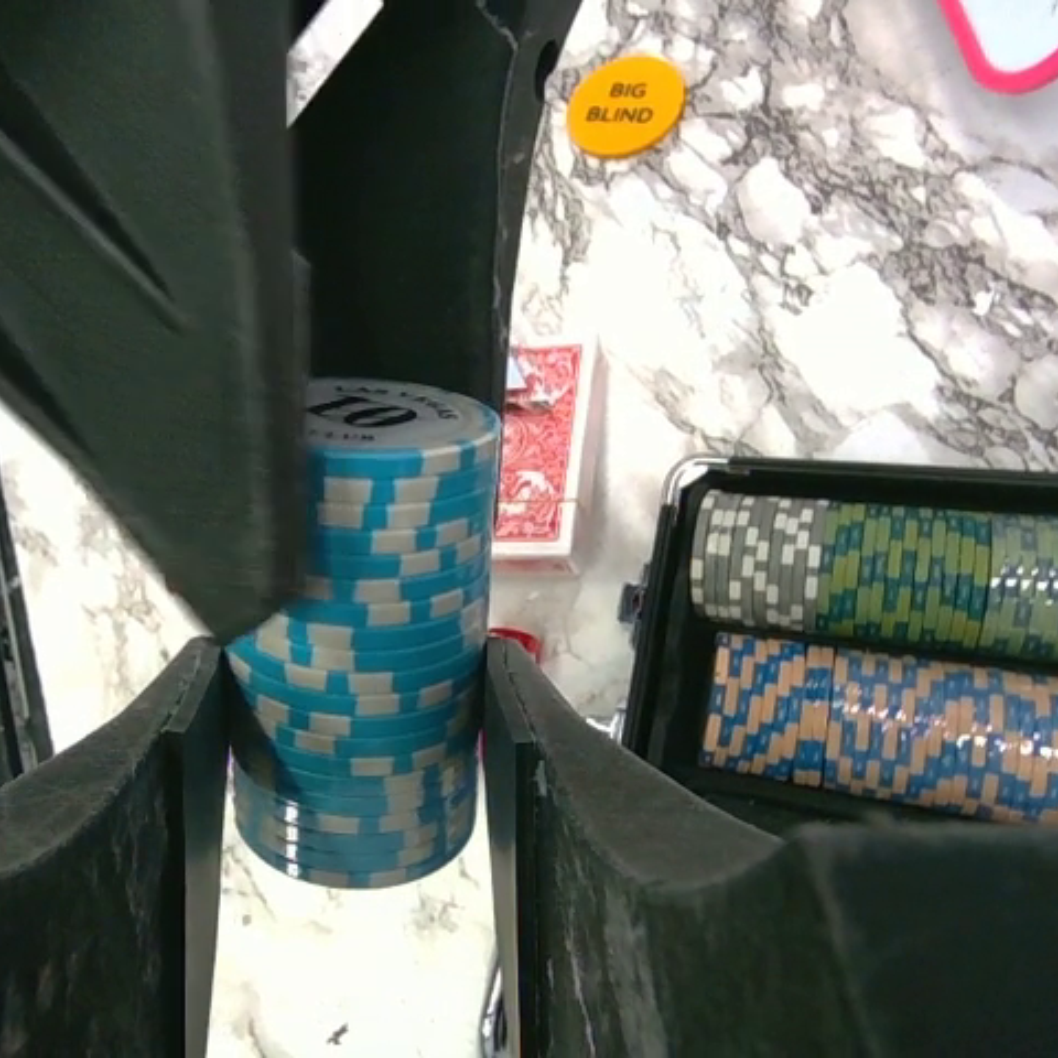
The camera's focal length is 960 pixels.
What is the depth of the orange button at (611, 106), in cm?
39.9
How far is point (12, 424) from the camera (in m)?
0.494
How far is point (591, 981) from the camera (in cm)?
6.1
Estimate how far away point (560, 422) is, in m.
0.341
